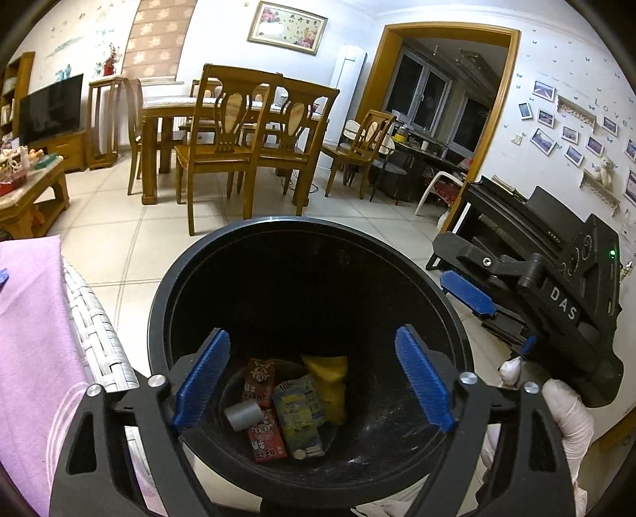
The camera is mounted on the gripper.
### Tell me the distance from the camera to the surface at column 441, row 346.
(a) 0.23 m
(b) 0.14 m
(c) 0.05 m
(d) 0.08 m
a

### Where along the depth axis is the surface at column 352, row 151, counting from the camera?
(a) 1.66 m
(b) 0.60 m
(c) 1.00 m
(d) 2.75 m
d

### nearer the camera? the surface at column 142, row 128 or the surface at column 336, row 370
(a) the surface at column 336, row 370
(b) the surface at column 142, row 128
a

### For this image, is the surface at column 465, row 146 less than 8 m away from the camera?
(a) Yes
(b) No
a

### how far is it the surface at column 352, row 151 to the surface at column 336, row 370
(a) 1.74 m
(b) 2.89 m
b

